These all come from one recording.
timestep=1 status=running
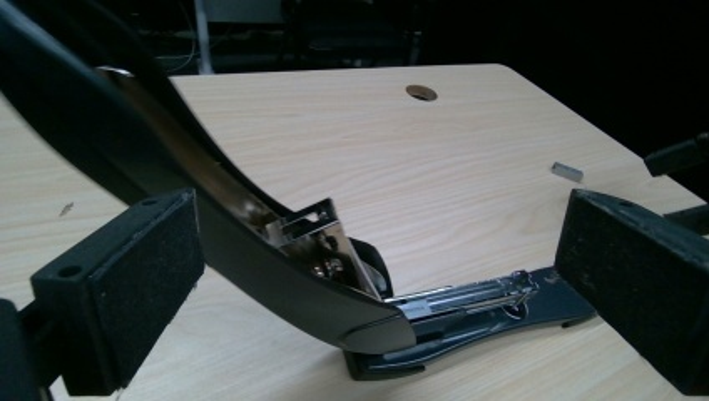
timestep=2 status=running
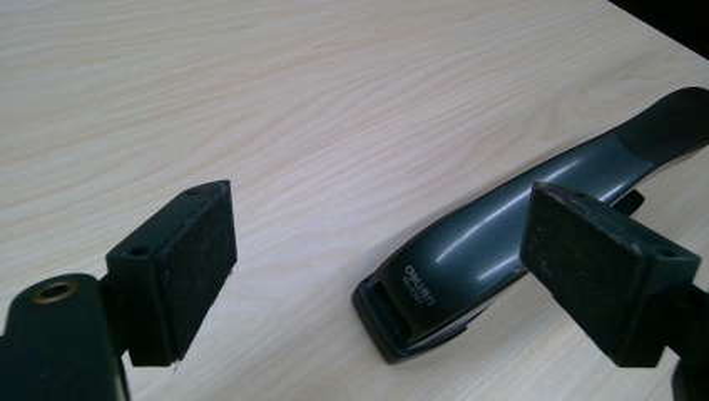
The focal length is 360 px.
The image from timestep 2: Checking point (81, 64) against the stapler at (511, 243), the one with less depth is the stapler at (511, 243).
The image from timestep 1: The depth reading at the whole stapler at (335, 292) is 150 mm.
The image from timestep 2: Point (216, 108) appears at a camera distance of 283 mm.
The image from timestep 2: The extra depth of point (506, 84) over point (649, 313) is 280 mm.
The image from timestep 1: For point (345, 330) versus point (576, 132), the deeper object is point (576, 132).
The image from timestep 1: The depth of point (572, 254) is 88 mm.
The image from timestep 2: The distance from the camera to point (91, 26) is 316 mm.
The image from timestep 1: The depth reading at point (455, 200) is 386 mm.
